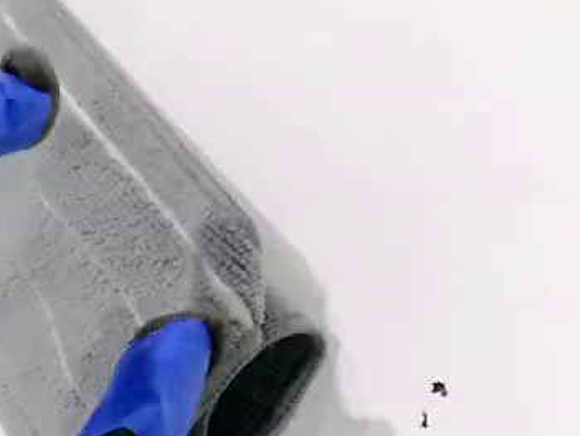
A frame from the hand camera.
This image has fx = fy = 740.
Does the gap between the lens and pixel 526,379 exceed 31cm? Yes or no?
no
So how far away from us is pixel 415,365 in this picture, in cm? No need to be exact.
approx. 19cm
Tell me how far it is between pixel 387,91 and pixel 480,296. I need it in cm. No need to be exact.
approx. 6cm
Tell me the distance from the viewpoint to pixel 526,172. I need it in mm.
approx. 179mm
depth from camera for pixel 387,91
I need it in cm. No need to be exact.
approx. 20cm
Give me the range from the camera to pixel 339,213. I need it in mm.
approx. 202mm
